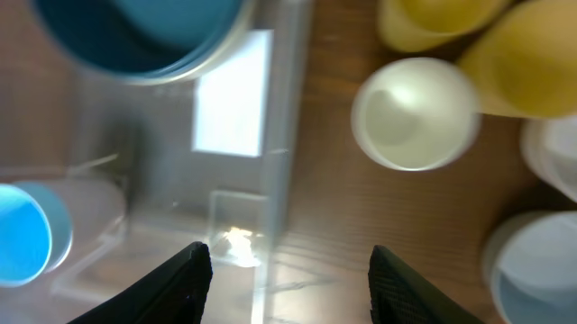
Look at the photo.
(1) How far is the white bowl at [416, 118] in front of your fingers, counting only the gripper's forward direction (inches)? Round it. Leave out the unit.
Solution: 8
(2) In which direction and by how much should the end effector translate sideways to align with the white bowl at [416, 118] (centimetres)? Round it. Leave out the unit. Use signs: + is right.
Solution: 12
